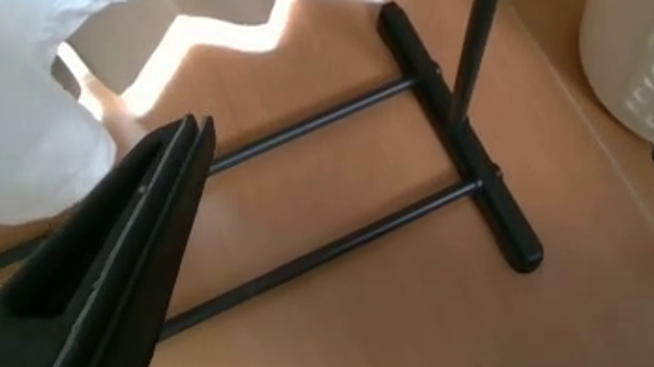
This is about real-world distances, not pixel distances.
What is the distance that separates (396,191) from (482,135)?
0.453 feet

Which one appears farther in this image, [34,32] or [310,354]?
[310,354]

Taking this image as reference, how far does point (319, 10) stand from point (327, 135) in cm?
20.0

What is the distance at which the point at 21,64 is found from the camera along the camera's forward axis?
0.39m

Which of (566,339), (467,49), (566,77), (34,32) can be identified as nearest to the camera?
(34,32)

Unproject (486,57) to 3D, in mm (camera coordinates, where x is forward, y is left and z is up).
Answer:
(833, -223, 177)

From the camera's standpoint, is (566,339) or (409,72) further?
(409,72)

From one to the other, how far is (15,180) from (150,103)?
0.45 metres

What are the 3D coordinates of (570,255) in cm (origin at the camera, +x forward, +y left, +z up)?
(72.6, -29.7, -8.8)

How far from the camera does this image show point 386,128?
2.643 feet

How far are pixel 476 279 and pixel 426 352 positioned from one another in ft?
0.34

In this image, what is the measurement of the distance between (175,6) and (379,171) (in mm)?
342

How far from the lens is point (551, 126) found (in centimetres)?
78.6

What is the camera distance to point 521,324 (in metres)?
0.71

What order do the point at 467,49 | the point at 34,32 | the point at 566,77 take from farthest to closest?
1. the point at 566,77
2. the point at 467,49
3. the point at 34,32

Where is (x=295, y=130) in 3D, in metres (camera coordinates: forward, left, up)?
(0.801, 0.039, 0.070)

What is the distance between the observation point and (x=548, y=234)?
2.418 ft

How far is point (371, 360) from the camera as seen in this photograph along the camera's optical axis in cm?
71.3

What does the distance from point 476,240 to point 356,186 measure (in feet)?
0.54

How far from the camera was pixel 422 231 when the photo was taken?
755mm

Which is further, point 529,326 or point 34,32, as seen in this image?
point 529,326

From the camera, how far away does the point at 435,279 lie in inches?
28.91

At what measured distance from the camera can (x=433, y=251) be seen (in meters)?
0.75
